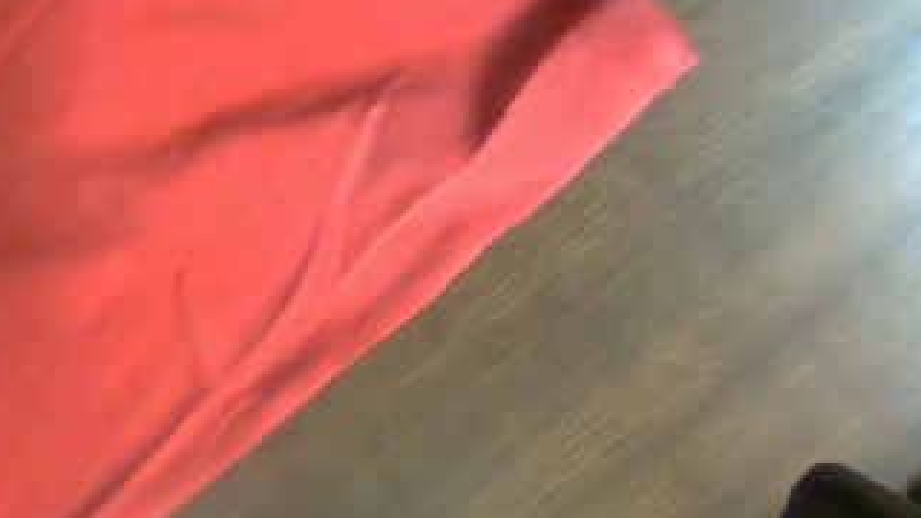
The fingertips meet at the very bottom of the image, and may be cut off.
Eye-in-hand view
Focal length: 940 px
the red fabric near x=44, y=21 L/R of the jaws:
Left
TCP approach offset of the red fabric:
21.4 cm
